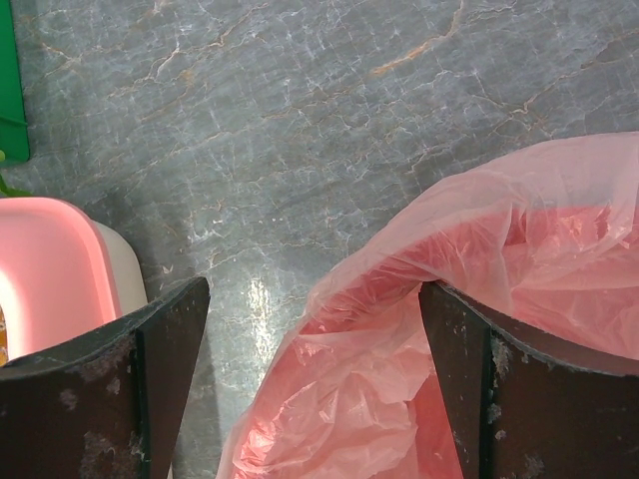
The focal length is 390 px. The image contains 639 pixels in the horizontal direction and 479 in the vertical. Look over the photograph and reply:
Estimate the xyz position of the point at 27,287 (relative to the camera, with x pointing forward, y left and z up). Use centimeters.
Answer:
(26.8, 20.1, -3.3)

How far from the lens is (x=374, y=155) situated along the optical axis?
1.166 feet

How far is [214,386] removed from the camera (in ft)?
1.262

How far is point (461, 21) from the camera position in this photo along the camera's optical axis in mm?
341

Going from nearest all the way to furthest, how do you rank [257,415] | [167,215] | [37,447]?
[37,447] < [257,415] < [167,215]

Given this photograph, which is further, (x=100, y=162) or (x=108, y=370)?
(x=100, y=162)

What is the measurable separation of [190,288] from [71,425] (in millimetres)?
66

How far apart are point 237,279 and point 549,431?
33.4cm

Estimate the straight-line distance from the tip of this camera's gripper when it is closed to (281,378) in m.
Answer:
0.039

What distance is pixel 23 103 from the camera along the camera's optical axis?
0.427 meters

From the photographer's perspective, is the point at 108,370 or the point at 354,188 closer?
the point at 108,370

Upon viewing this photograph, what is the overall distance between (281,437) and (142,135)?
0.352m

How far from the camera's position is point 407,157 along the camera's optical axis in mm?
350

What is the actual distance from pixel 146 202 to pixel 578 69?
1.362 ft

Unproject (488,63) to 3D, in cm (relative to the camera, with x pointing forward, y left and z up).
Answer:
(33.7, -14.9, 15.4)

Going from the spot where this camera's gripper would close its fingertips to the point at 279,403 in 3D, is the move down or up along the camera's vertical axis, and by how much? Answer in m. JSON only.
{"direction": "down", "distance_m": 0.046}

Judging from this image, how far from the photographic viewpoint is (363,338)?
162 millimetres

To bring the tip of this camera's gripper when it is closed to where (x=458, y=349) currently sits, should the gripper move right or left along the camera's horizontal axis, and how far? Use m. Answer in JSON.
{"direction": "right", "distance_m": 0.043}

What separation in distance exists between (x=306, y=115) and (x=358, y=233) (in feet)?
0.400

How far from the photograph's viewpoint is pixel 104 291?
0.313m

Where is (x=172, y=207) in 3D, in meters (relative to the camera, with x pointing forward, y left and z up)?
(0.394, 0.147, 0.033)

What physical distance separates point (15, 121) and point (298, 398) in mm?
437

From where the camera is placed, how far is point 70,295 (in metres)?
0.293

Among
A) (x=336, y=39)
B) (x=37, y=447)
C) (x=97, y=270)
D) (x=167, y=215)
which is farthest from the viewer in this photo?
(x=167, y=215)

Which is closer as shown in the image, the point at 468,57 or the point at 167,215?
the point at 468,57

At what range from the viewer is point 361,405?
16.6 cm

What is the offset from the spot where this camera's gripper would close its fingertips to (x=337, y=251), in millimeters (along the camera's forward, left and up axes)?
(213, -21, 7)
